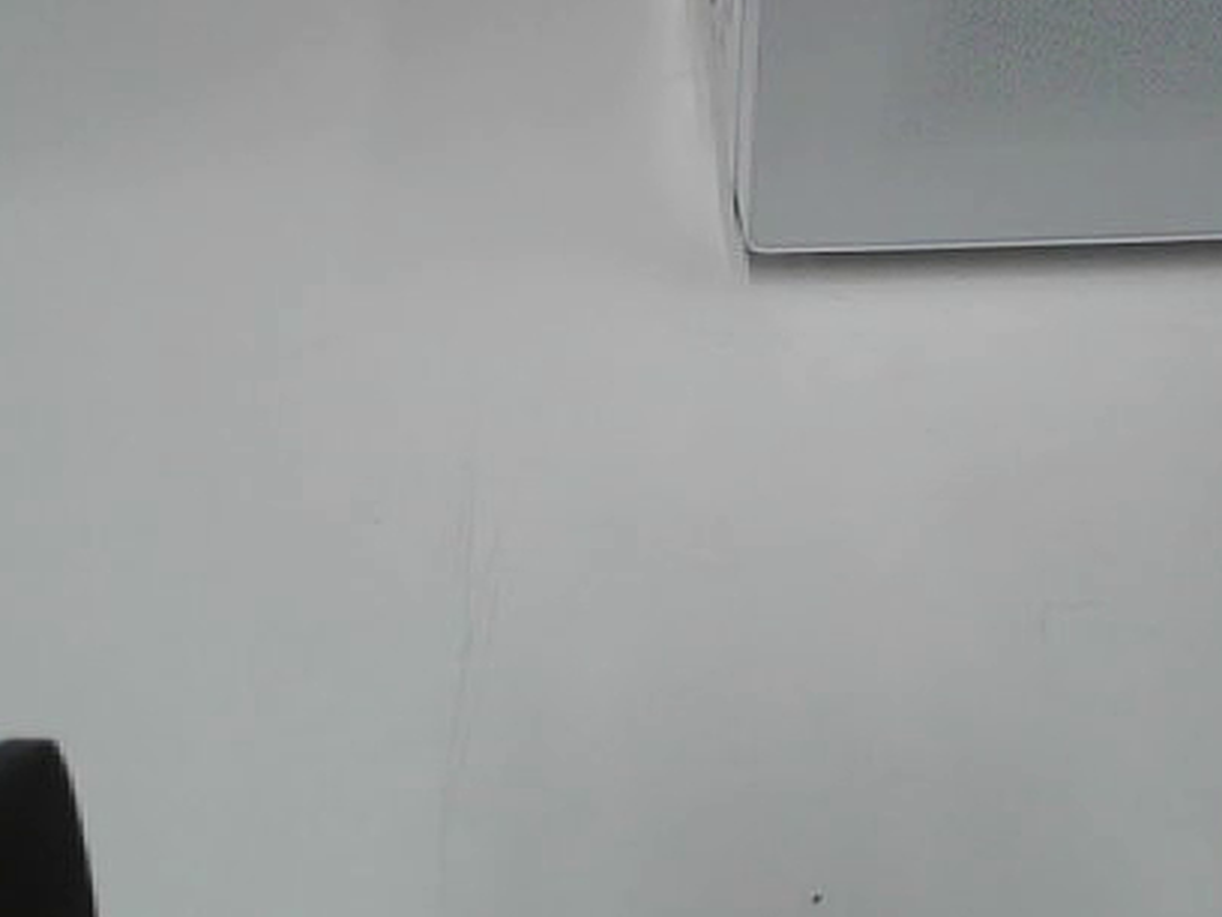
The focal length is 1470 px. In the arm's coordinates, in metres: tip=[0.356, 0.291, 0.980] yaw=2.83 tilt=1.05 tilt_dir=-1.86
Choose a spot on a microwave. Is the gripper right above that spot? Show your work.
Microwave: at (1007, 22)
Spot straight below the gripper: below the image
Error right in the image ≈ 0.101 m
Error up in the image ≈ 0.343 m
Image right, in the arm's axes = (cos(yaw), sin(yaw)) = (cos(2.83), sin(2.83)) = (-0.952, 0.307)
Image up, in the arm's axes = (-sin(yaw), cos(yaw)) = (-0.307, -0.952)
Move = error right × image right + error up × image up = 0.101 × (-0.952, 0.307) + 0.343 × (-0.307, -0.952) = (-0.201, -0.296) m
Goal = tip + move = (0.356, 0.291) + (-0.201, -0.296) = (0.155, -0.005) m
Length of the move = √((-0.201)² + (-0.296)²) = 0.358 m
Lined up (within 0.02 m)? 0.358 ≥ 0.02, so no
